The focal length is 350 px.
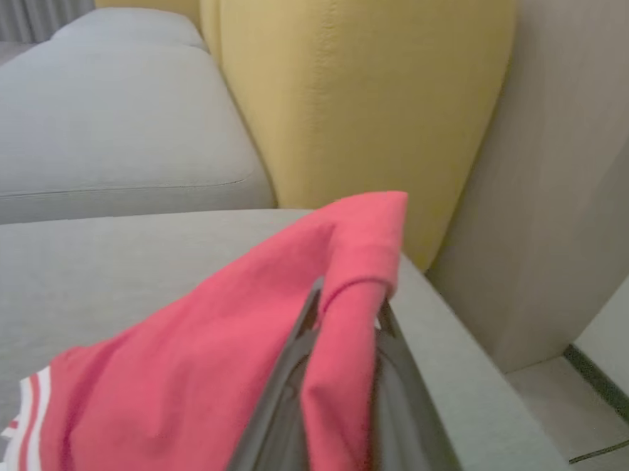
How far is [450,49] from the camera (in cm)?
42.3

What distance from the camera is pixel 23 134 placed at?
20.83 inches

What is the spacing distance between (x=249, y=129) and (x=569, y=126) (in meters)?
0.534

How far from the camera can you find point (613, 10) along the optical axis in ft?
1.152

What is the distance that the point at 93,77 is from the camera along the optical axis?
79.6 cm

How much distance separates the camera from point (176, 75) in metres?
0.887

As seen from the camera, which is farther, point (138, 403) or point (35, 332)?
point (35, 332)

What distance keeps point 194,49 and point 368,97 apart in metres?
0.963

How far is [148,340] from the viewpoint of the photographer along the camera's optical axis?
0.451 feet

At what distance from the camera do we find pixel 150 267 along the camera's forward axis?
0.956 ft

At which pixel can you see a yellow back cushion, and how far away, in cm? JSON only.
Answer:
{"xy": [355, 94], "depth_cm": 44.3}

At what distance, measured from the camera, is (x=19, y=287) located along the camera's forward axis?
0.258 metres

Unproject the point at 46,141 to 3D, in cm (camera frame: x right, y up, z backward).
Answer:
(-37.6, 13.2, -52.2)

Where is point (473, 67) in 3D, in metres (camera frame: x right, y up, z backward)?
(0.201, 0.213, -0.440)

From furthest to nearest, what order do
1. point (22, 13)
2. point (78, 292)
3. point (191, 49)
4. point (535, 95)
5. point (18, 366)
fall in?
point (22, 13), point (191, 49), point (535, 95), point (78, 292), point (18, 366)

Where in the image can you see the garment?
[206,371]

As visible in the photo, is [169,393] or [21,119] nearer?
[169,393]

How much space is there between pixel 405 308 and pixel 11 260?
31.6 cm

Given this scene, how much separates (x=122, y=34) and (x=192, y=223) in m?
1.319
